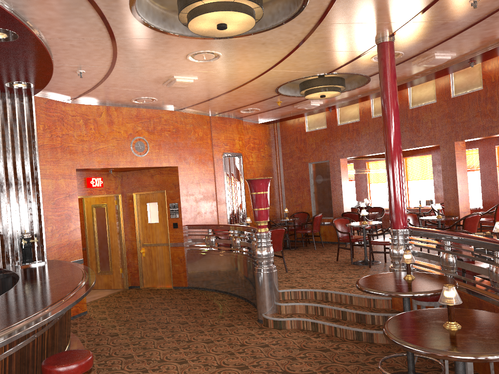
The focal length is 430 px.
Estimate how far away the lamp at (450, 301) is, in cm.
257.3
